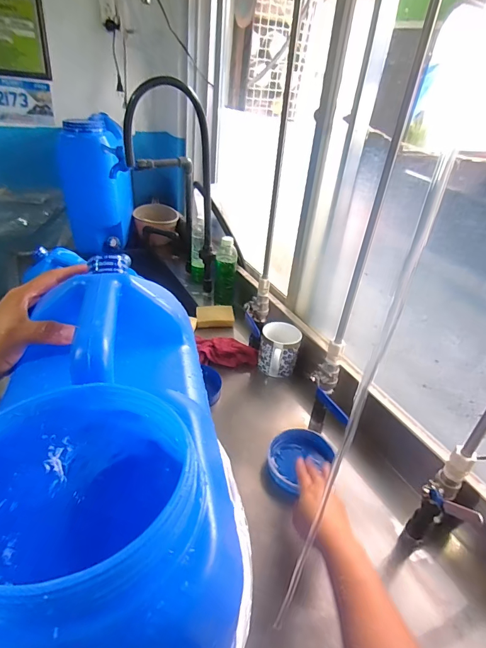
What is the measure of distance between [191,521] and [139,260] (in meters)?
1.231

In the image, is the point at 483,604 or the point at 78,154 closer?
the point at 483,604

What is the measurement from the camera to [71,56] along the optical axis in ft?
4.052

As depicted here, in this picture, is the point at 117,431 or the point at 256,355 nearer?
the point at 117,431

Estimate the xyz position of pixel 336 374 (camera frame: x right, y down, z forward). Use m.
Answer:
(0.168, 0.091, 0.674)

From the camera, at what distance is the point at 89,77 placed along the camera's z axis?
4.211ft

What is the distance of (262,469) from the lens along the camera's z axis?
665mm

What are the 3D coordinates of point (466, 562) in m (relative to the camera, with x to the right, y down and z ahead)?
(0.348, 0.371, 0.583)

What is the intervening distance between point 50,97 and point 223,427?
126.0 cm

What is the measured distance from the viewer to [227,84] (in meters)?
1.386

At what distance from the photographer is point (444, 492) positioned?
0.500 m

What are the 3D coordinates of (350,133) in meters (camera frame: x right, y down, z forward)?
(0.220, -0.391, 0.770)

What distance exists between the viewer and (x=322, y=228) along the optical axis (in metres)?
0.903

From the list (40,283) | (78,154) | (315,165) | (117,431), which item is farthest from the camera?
(78,154)

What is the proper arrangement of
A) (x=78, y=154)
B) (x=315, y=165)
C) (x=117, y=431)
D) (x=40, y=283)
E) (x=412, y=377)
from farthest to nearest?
(x=78, y=154)
(x=315, y=165)
(x=412, y=377)
(x=40, y=283)
(x=117, y=431)

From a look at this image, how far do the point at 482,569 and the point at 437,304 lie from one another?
1.344ft

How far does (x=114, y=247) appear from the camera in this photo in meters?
1.305

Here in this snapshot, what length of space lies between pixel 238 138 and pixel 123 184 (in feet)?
1.453

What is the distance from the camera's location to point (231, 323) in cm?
100.4

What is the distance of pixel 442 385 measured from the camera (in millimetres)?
667

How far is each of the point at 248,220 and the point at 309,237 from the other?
1.966 ft

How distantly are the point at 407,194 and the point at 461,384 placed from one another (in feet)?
1.109

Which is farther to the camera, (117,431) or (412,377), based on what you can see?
(412,377)
